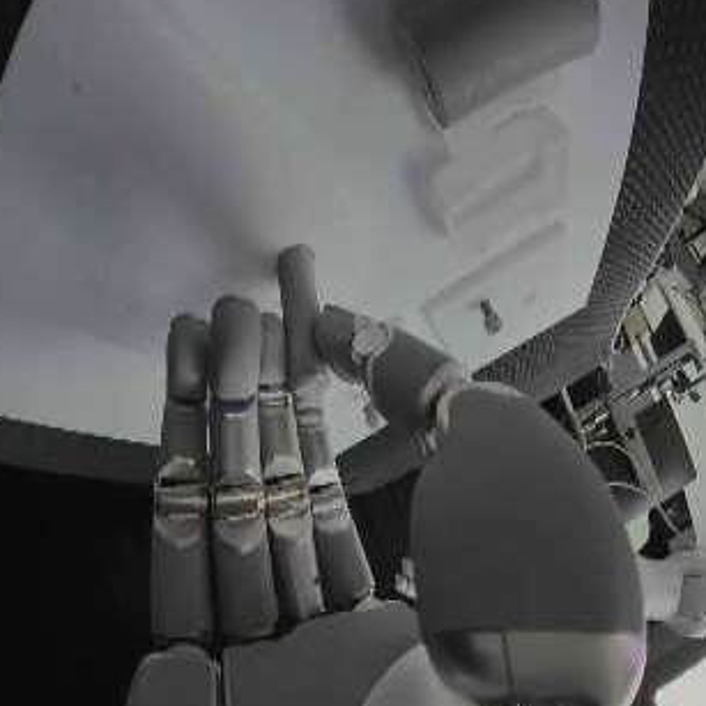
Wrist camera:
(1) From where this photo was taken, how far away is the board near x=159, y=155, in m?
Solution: It's 0.090 metres away.
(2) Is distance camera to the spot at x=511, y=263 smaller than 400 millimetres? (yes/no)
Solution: Yes
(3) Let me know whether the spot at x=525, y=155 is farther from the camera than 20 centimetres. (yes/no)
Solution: No
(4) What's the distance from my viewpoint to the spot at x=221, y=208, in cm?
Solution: I'd say 11.5 centimetres.
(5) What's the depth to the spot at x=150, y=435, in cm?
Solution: Close to 21.1 centimetres.
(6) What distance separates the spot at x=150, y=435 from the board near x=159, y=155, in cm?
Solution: Around 18.4 centimetres.
